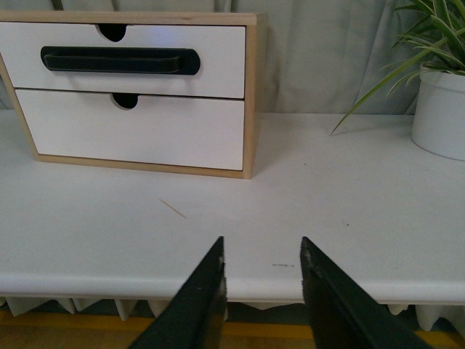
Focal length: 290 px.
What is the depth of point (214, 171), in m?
0.413
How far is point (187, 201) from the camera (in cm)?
37.0
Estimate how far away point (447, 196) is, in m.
0.383
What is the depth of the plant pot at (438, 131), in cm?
47.4
